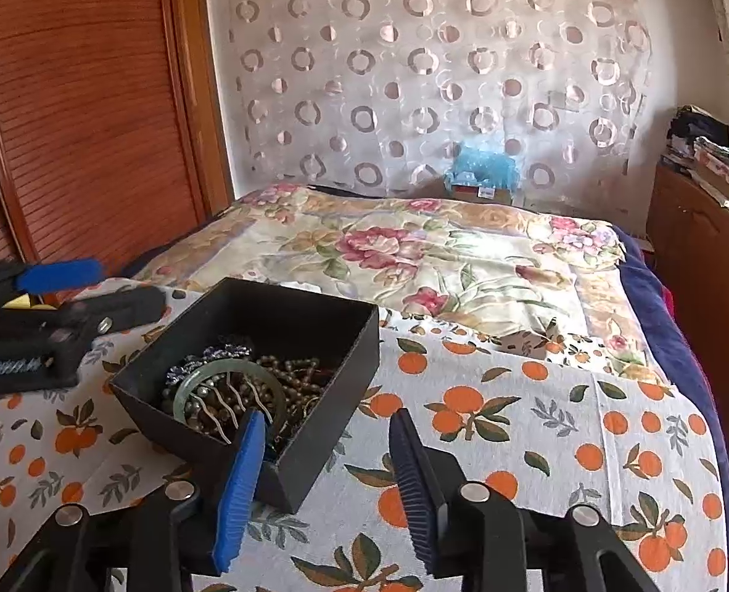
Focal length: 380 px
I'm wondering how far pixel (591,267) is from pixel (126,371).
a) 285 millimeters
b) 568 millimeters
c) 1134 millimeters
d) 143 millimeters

c) 1134 millimeters

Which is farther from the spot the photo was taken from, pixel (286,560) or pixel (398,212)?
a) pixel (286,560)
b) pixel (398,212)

b) pixel (398,212)

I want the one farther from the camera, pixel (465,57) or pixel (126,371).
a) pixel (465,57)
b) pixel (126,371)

a) pixel (465,57)

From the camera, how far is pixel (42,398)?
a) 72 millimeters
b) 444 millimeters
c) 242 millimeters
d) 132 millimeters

c) 242 millimeters

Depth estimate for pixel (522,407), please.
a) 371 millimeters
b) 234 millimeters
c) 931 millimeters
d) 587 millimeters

b) 234 millimeters

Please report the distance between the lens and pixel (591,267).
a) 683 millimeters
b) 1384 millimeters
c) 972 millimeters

c) 972 millimeters

